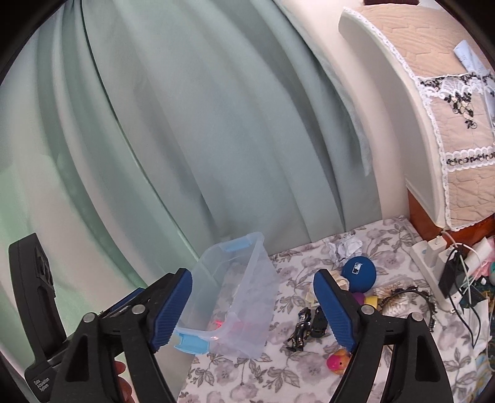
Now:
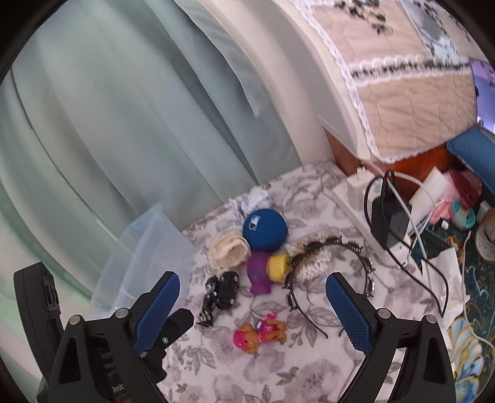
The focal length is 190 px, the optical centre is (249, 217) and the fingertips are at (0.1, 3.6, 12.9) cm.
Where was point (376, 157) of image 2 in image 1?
[448, 227]
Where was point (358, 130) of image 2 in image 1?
[441, 204]
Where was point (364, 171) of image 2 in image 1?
[441, 238]
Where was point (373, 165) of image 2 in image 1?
[446, 233]
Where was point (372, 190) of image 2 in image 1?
[444, 253]
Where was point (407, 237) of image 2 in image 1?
[461, 290]
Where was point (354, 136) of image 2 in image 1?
[437, 209]
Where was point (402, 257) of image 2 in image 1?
[455, 304]
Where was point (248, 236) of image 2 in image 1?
[350, 279]
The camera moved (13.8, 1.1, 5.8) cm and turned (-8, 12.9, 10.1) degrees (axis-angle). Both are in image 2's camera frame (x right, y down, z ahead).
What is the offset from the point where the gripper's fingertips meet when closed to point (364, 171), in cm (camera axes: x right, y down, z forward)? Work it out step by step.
Same point in image 1: (441, 238)
Lens distortion: too large to triangulate
Estimated depth ≈ 23.2 cm
Right of the camera ≈ 16.7 cm
Down from the camera ≈ -6.6 cm
Offset = (right, down, depth) - fingertips = (16.7, -6.6, 23.2) - (0.1, 3.6, 12.9) = (16.6, -10.2, 10.3) cm
Between the fingers? no
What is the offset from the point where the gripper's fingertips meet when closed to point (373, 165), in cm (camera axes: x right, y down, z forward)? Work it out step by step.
Same point in image 1: (446, 233)
Lens distortion: too large to triangulate
Estimated depth ≈ 24.9 cm
Right of the camera ≈ 19.8 cm
Down from the camera ≈ -8.4 cm
Offset = (right, down, depth) - fingertips = (19.8, -8.4, 24.9) - (0.1, 3.6, 12.9) = (19.7, -12.0, 12.0) cm
Between the fingers? no
